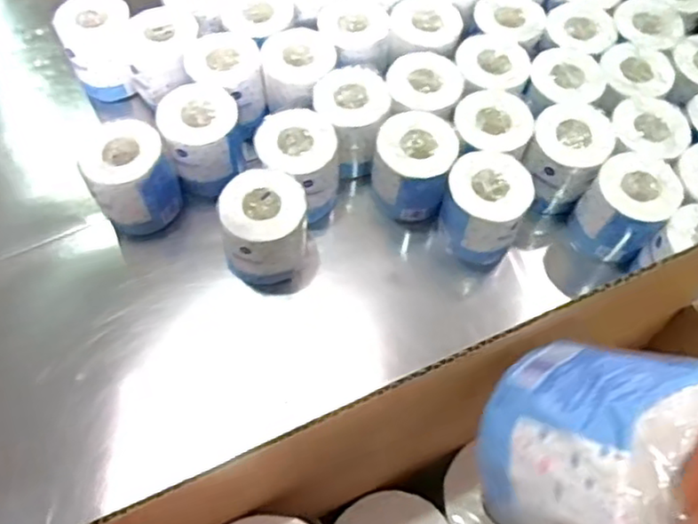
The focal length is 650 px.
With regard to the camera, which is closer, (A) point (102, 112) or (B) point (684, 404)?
(B) point (684, 404)

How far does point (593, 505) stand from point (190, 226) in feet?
2.360

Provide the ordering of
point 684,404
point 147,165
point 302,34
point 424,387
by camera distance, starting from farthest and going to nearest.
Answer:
point 302,34, point 147,165, point 424,387, point 684,404

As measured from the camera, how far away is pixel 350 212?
3.035ft

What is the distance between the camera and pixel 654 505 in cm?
22.3

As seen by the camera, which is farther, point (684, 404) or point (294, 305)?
point (294, 305)

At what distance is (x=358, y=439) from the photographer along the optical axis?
0.396m

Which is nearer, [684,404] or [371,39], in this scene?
[684,404]

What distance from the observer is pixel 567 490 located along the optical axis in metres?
0.258

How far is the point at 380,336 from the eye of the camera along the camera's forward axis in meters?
0.946

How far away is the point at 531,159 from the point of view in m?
0.811

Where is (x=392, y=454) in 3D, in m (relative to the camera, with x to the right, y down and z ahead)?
(0.027, 0.120, 0.408)

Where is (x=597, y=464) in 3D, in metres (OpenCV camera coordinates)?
(0.093, 0.076, 0.245)

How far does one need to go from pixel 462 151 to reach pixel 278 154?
0.729 feet

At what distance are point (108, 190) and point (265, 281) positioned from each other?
0.210 m

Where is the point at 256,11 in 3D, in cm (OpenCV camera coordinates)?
(-12.6, -33.9, 88.8)

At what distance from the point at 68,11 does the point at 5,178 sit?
2.112 feet

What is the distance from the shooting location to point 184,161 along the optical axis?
0.794m

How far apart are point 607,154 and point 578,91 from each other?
10.5cm

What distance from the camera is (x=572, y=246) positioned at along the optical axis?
84.9cm

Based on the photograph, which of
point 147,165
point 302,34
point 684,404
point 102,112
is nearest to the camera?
point 684,404

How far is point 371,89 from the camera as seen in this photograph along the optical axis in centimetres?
82.6

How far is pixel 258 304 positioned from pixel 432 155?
33.0cm
